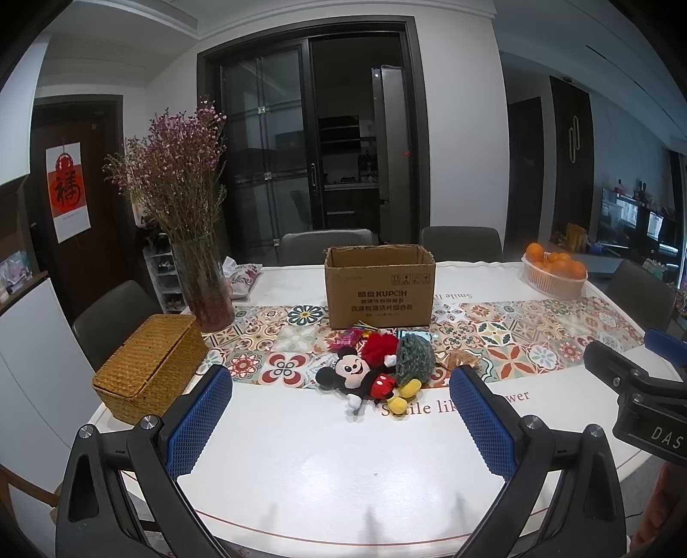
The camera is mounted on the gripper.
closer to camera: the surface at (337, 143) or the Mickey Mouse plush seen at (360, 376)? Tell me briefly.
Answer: The Mickey Mouse plush seen at (360, 376), it seems.
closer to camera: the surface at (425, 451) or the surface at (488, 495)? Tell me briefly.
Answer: The surface at (488, 495), it seems.
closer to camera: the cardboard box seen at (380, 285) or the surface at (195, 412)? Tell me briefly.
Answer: The surface at (195, 412), it seems.
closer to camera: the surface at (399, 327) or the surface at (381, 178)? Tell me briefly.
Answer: The surface at (399, 327), it seems.
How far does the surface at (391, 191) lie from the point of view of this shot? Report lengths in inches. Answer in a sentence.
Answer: It's roughly 70.6in from the lens.
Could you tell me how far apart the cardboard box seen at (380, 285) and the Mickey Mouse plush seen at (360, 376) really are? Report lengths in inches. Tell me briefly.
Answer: Somewhere around 7.9in.
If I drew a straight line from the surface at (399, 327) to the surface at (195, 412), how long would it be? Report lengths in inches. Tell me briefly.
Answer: Just about 21.4in.
